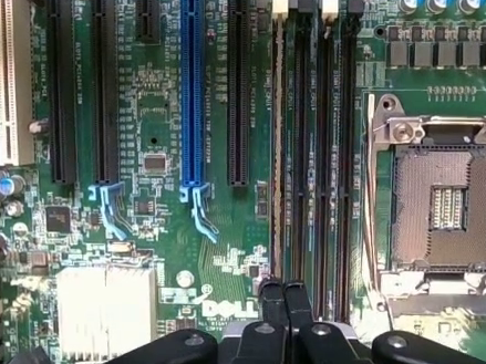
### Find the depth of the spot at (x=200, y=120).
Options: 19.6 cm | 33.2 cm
19.6 cm

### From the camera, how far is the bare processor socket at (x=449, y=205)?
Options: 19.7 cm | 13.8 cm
19.7 cm

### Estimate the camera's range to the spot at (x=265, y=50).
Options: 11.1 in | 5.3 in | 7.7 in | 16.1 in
7.7 in

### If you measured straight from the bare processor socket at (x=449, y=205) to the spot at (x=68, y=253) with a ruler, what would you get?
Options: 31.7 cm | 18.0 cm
18.0 cm

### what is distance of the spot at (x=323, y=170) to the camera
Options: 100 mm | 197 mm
197 mm

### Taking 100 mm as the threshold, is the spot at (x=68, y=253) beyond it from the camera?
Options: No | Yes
Yes

